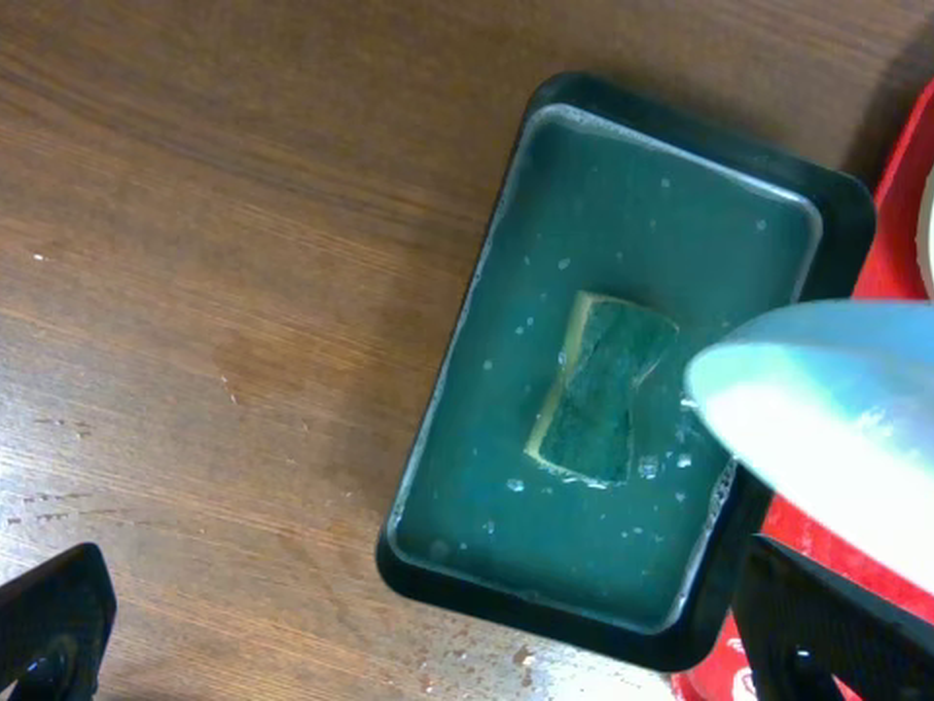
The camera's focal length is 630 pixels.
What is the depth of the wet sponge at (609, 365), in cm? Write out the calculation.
Actual size ~ 9.4 cm
Edge pixels: (573, 474), (631, 303)
Apparent size = sqrt((631 - 573)**2 + (474 - 303)**2) = 181 px
Distance = focal length * actual size / apparent size = 630 * 9.4 / 181 = 32.7 cm
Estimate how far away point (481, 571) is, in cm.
35.2
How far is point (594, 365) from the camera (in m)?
0.333
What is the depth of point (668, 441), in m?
0.353
